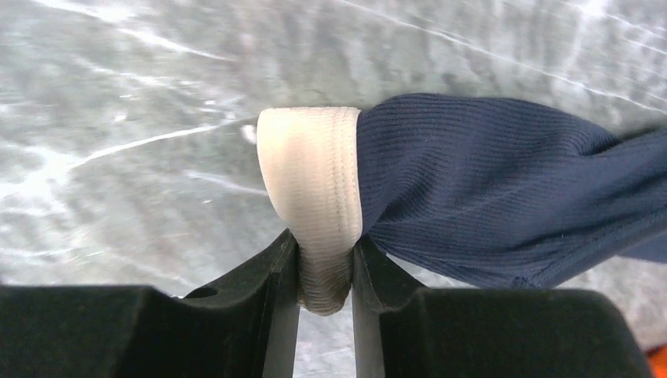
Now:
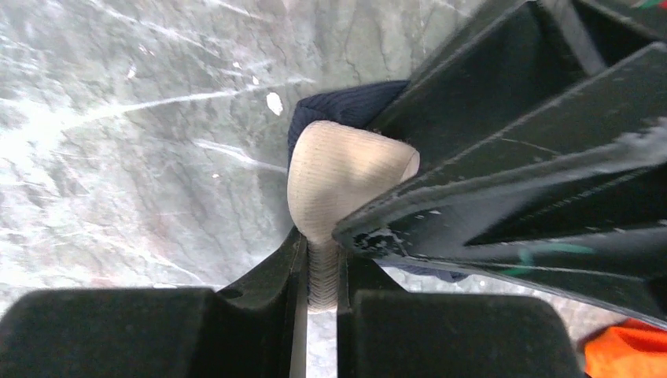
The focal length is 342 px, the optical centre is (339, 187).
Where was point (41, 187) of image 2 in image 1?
[62, 216]
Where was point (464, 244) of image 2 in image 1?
moved
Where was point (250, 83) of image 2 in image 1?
[225, 117]
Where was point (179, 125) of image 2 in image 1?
[169, 159]
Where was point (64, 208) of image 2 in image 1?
[83, 232]
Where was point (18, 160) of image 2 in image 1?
[42, 195]
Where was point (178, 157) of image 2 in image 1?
[172, 187]
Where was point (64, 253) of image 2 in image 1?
[90, 270]
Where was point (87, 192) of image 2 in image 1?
[100, 219]
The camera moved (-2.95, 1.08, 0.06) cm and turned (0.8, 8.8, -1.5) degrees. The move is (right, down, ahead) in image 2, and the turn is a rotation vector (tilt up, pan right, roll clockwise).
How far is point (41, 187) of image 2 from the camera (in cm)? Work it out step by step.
Match in image 1: (62, 216)
Lens distortion: small
Corrected for the turn = (62, 216) rotated by (-0.8, -8.8, 1.5) degrees = (-40, 217)
Shift in x = -40 - 41 = -81 px
Pixels from centre = -40 - 339 = -379 px
Depth = (focal length * move right - pixels from centre * move ahead) / shift = (342 * (-2.95) - (-379) * 0.06) / (-81) = (-1008.9 - (-22.74)) / (-81) = -986.16 / (-81) = 12.2 cm
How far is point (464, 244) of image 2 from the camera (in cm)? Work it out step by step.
Match in image 1: it moved, so can't triangulate
Depth by eye ~ 9.0 cm
